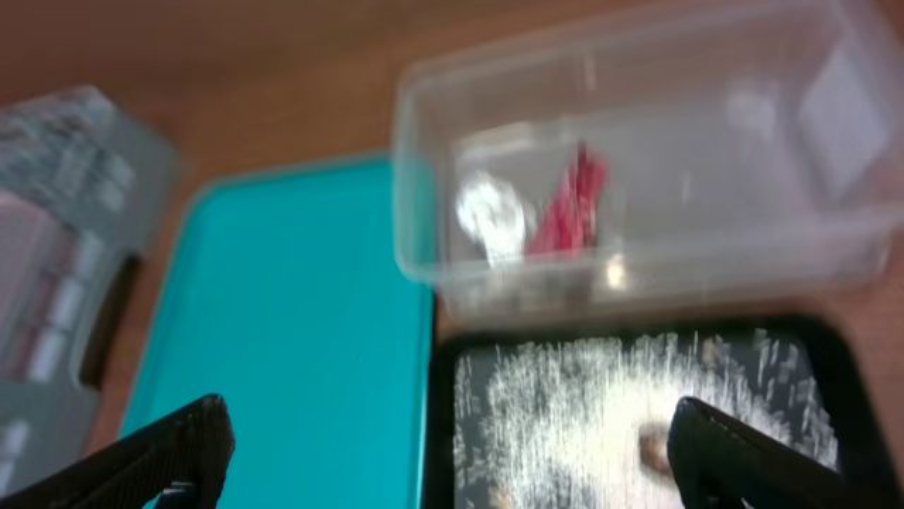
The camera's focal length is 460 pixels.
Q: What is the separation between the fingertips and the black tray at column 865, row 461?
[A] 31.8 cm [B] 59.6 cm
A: [A] 31.8 cm
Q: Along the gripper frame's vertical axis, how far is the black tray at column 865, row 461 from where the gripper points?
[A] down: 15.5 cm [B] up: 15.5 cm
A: [A] down: 15.5 cm
